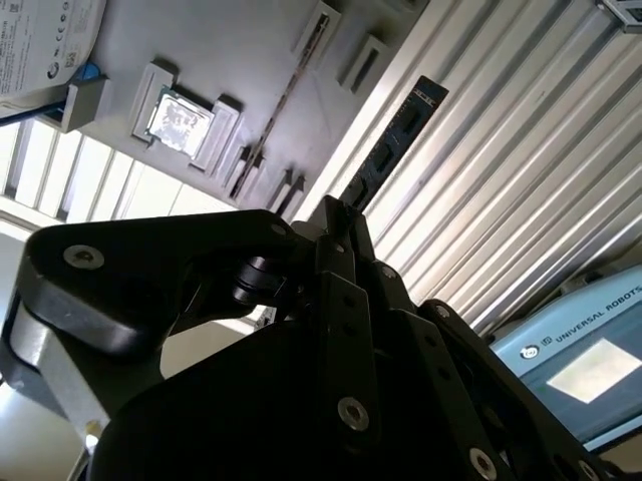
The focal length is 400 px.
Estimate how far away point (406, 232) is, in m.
0.339
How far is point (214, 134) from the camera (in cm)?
27.7
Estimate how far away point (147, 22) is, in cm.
24.8
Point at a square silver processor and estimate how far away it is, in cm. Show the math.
Location: (179, 122)
Opposite edges: (154, 111), (205, 136)
Span in pixels = √((205 − 154)² + (136 − 111)²) = 57 px
Physical span ≈ 3.7 cm
Depth = focal length × physical span / span in pixels = 400 × 3.7 / 57 = 26.0 cm
